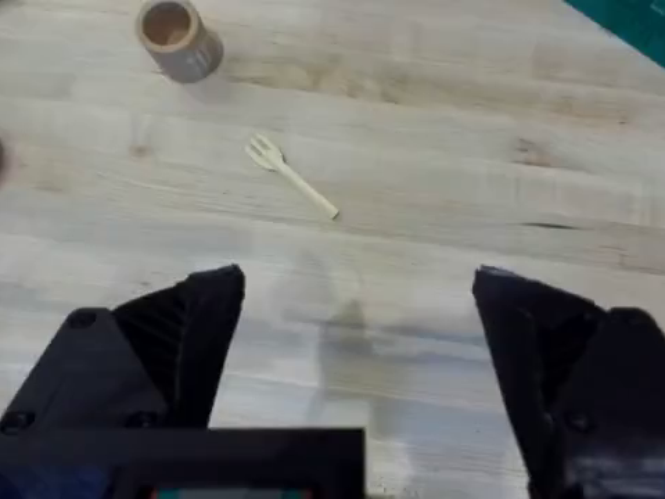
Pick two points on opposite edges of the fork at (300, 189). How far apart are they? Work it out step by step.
Actual size ≈ 11.2 cm
Opposite edges: (250, 139), (330, 218)
Size in pixels = sqrt((330 - 250)^2 + (218 - 139)^2) = 112 px
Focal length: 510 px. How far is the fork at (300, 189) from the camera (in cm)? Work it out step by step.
Distance = focal length * actual size / size in pixels = 510 * 11.2 / 112 = 51.0 cm
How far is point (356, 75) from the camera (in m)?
0.513
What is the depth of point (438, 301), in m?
0.478
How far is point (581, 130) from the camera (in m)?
0.506
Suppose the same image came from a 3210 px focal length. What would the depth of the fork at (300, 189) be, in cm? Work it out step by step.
Distance = focal length * actual size / size in pixels = 3210 * 11.2 / 112 = 321.0 cm
